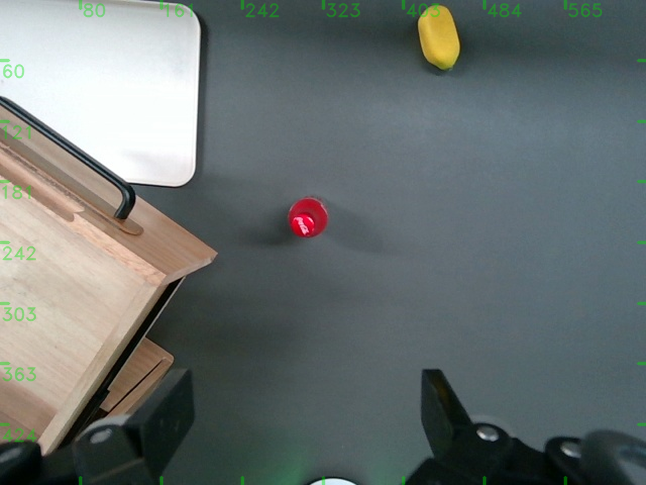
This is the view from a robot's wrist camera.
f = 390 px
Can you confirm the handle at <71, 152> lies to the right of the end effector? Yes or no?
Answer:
No.
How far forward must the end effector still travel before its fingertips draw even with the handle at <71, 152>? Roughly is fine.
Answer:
218 mm.
